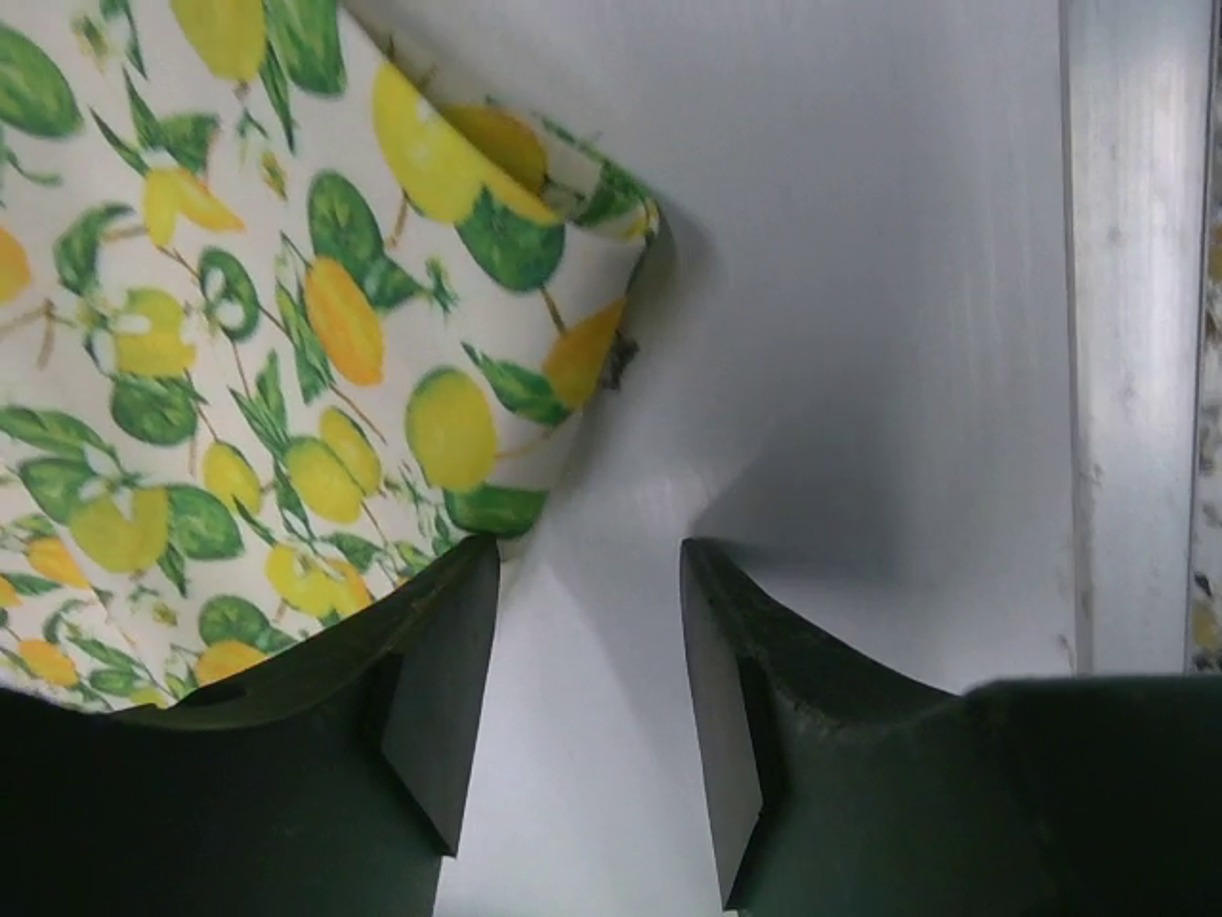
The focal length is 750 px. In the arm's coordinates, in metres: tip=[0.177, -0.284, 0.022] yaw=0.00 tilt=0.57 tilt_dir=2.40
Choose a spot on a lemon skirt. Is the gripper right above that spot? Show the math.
Lemon skirt: at (316, 281)
Going straight down, the gripper lands at: (599, 536)
Gap right in the image ~ -0.050 m
Gap up in the image ~ 0.050 m
Image right, in the arm's axes = (cos(yaw), sin(yaw)) = (cos(0.00), sin(0.00)) = (1.000, 0.000)
Image up, in the arm's axes = (-sin(yaw), cos(yaw)) = (0.000, 1.000)
Move = gap right * image right + gap up * image up = -0.050 * (1.000, 0.000) + 0.050 * (0.000, 1.000) = (-0.050, 0.050) m
Target = tip + move = (0.177, -0.284) + (-0.050, 0.050) = (0.127, -0.234) m
Distance to move = sqrt((-0.050)**2 + 0.050**2) = 0.071 m
Lined up (within 0.02 m)? 0.071 >= 0.02, so no
